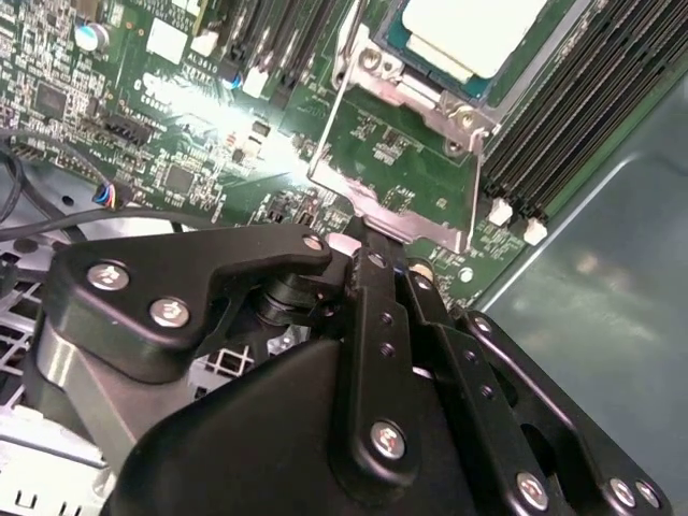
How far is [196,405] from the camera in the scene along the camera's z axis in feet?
0.215

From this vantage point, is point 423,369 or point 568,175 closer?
point 423,369

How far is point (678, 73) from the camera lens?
0.561ft

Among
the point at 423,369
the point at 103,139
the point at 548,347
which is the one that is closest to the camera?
the point at 423,369

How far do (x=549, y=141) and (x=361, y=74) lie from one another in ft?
0.286

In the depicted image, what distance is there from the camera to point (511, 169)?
0.190 meters

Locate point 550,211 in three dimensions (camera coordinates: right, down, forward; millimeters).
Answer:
(100, -21, 203)

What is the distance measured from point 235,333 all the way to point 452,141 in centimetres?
13.0

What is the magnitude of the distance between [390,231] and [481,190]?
0.061 metres

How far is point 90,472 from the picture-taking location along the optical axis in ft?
0.592

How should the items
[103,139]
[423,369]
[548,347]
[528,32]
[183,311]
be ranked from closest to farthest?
1. [183,311]
2. [423,369]
3. [528,32]
4. [103,139]
5. [548,347]

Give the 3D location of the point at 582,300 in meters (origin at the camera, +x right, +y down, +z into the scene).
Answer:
(0.113, 0.021, 0.199)

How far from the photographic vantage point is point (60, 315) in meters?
0.069

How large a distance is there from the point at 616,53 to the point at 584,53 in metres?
0.013

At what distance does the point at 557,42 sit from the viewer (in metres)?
0.164

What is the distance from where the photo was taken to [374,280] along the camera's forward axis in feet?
0.386

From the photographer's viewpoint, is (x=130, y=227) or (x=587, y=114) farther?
(x=130, y=227)

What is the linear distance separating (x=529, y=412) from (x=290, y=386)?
0.211 feet

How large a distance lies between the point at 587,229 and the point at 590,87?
0.195ft

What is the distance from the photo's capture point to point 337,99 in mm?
168

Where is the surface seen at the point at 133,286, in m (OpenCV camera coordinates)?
(-0.036, 0.006, 0.074)

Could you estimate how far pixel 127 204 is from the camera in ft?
0.666

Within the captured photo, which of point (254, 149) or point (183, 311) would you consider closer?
point (183, 311)
